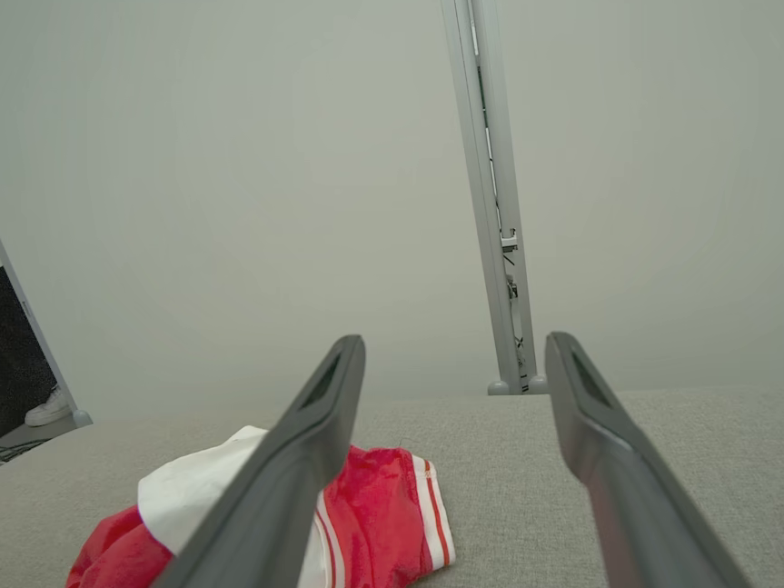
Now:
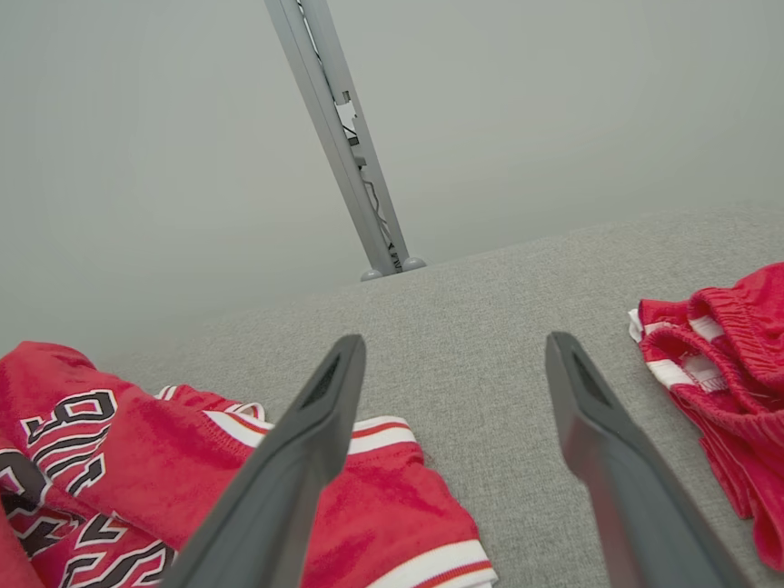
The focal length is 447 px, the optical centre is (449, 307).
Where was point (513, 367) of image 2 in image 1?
hidden
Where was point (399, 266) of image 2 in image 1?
[526, 387]
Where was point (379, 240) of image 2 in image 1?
[513, 359]
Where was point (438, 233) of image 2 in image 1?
hidden
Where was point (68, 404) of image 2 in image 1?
hidden
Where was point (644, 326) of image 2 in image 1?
out of view
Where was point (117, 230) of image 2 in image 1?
[298, 311]
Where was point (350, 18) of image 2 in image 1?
[527, 174]
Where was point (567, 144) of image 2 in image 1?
[710, 298]
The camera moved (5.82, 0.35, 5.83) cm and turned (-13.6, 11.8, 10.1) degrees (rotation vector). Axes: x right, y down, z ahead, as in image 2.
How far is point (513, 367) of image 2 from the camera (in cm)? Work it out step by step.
Match in image 1: hidden, so can't triangulate
Estimated depth ≈ 27.1 cm
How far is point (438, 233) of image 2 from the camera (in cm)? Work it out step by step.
Match in image 1: hidden, so can't triangulate
Estimated depth ≈ 72.4 cm
